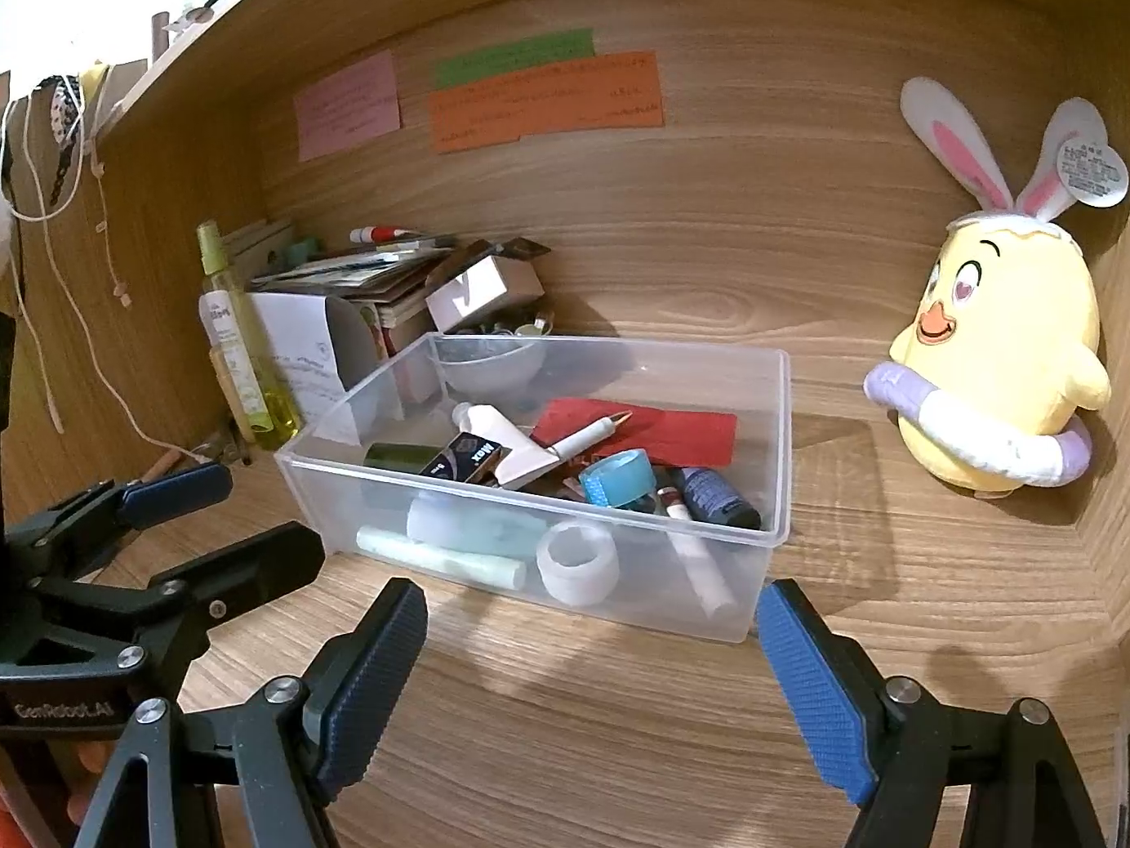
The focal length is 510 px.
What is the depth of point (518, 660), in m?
0.220
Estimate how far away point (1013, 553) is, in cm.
21.7
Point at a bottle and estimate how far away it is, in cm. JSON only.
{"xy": [269, 407], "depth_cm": 38.7}
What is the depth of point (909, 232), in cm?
29.6
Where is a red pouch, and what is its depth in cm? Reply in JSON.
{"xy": [678, 436], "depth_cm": 30.0}
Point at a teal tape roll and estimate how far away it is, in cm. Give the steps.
Position in the image: (623, 477)
Endpoints: (585, 493), (651, 467)
Apparent size = √((651 - 585)² + (493 - 467)²) = 71 px
Real size ≈ 3.7 cm
Depth = focal length · real size / apparent size = 510 · 3.7 / 71 = 26.6 cm
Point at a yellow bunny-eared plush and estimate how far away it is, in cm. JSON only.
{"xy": [1004, 329], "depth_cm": 19.2}
